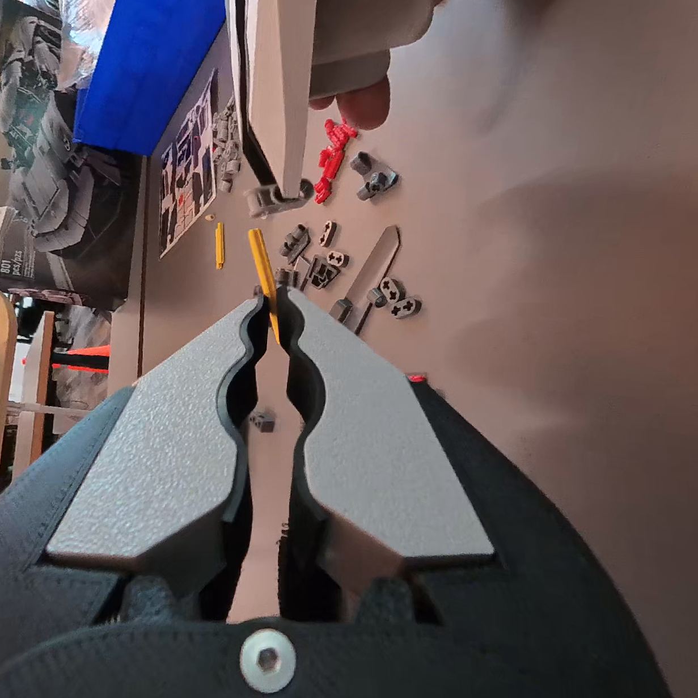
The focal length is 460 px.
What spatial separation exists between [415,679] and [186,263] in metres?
0.459

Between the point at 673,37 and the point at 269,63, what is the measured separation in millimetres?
123

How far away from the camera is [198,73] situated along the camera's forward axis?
49.4 cm

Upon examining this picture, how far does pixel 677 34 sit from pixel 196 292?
0.363 m

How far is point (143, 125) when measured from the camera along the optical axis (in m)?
0.547

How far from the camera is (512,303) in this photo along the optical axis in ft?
0.607

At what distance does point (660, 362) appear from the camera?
150 millimetres

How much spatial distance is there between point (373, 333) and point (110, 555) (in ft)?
0.613

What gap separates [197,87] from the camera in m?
0.489

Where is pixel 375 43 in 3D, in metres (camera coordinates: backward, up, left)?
(-0.144, 0.095, -0.006)

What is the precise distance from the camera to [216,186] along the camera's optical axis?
16.29 inches

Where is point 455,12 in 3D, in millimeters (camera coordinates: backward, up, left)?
(-222, 157, -45)

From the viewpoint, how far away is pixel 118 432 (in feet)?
0.252

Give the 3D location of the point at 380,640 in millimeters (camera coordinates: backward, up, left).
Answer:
(-52, -32, -3)

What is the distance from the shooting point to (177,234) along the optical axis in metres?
0.480

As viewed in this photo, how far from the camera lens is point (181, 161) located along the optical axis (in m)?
0.496

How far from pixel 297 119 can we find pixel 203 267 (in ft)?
1.011
